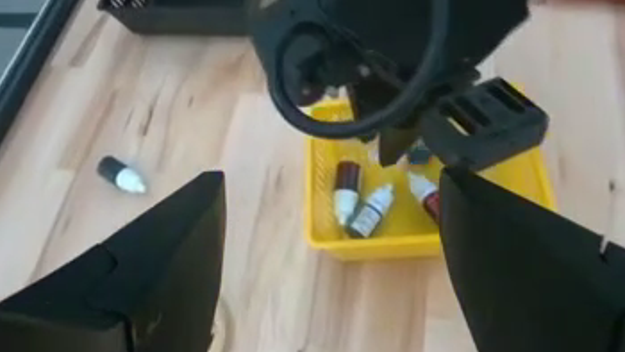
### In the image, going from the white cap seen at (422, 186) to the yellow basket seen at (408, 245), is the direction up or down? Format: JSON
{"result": "down"}

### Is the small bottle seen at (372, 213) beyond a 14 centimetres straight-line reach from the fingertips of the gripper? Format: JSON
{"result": true}

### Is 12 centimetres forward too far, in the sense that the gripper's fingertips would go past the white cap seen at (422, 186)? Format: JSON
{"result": false}

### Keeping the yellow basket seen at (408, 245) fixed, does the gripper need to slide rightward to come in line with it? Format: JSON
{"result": true}

